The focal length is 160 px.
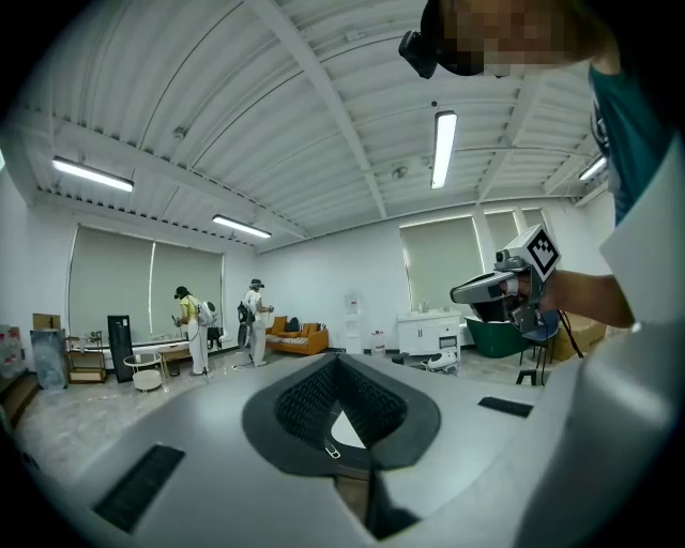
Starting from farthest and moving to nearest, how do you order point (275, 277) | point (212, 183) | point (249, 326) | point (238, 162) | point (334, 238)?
point (275, 277) > point (334, 238) > point (249, 326) > point (212, 183) > point (238, 162)

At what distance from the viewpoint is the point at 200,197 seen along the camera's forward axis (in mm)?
2061

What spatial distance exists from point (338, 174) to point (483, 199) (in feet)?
9.907

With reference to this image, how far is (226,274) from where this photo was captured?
3.978 metres

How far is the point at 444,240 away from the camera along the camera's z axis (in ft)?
10.220

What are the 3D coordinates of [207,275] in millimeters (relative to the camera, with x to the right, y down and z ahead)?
(-3519, 18, 3521)

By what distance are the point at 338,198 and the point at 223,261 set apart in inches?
141.95

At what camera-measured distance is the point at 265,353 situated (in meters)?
3.523

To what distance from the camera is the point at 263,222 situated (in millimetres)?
3377

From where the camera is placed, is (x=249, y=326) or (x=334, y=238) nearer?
(x=249, y=326)

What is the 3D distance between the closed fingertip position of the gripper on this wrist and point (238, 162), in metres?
2.500

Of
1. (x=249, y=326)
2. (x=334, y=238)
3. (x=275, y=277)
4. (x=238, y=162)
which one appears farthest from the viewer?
(x=275, y=277)

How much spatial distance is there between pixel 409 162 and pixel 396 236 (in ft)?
6.207

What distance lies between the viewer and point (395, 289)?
3.333 meters

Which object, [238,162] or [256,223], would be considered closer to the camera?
[238,162]

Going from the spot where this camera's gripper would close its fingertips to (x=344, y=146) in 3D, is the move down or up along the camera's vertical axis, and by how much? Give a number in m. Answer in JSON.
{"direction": "up", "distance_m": 1.627}

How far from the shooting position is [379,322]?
3.349 metres

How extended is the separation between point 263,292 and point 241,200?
3085 millimetres

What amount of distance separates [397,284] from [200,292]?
4.742 metres

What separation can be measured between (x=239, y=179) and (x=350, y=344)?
11.550 feet

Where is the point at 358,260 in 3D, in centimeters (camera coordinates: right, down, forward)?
(38.1, -33.1, 370.6)

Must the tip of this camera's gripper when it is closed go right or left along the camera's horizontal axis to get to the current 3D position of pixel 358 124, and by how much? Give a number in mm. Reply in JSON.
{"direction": "right", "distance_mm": 170}

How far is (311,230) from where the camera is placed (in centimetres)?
400.9

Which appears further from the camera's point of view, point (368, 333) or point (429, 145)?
point (368, 333)

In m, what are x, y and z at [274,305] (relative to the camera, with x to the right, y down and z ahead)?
(-1.953, 0.897, 4.472)

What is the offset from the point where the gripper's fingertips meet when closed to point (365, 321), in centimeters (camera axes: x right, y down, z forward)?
(52.0, 97.9, 335.0)

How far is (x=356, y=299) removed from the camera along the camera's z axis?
11.109 feet
